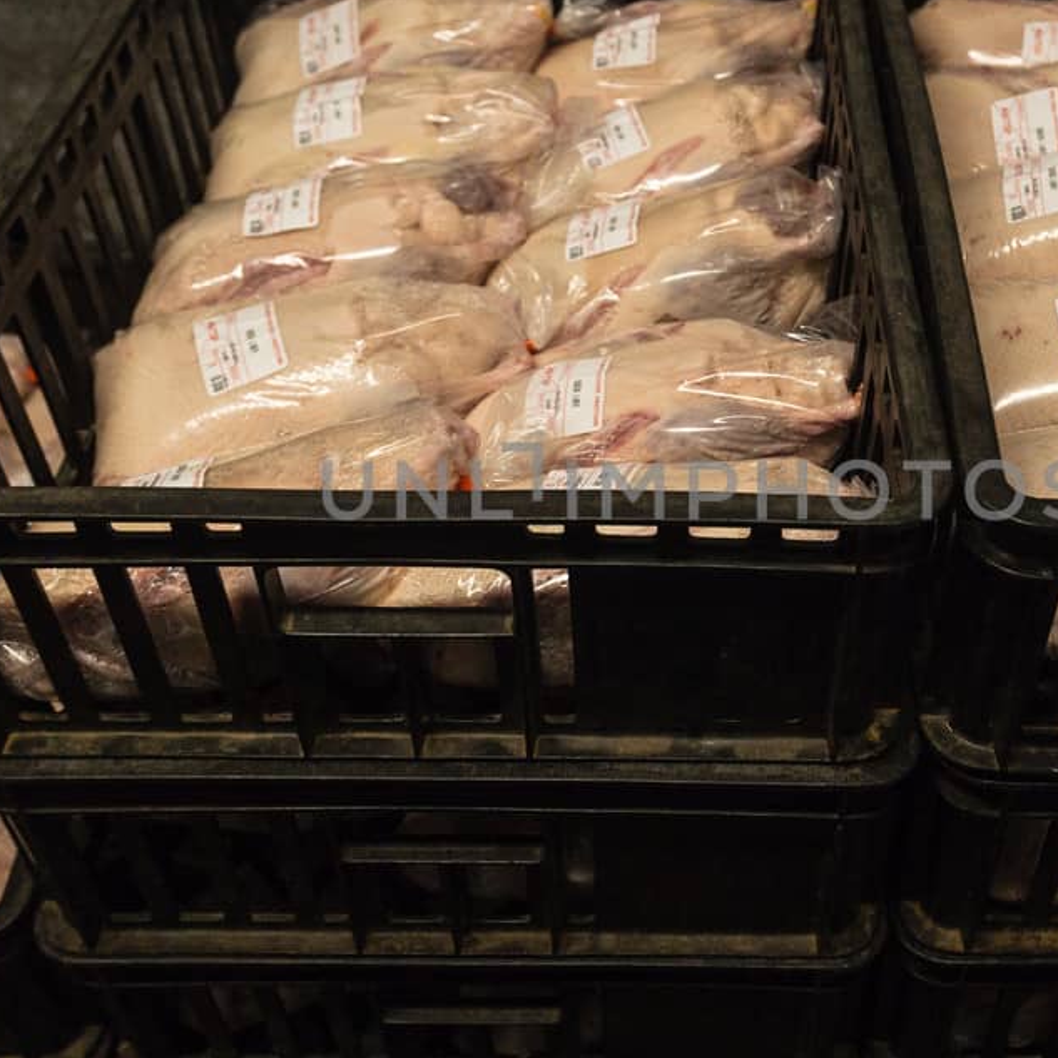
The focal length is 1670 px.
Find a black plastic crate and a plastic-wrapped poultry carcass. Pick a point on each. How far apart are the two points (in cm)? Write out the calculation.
Black plastic crate: at (361, 677), depth ~ 86.9 cm
Plastic-wrapped poultry carcass: at (295, 370), depth ~ 93.5 cm
Difference in the image plane ~ 17.2 cm
Depth difference = 93.5 - 86.9 = 6.6 cm
Total distance = sqrt(difference in the image plane**2 + depth difference**2) = sqrt(17.2**2 + 6.6**2) = 18.4 cm
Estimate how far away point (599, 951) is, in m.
0.91
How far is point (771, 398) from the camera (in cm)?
87.2
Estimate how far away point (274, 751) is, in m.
0.81
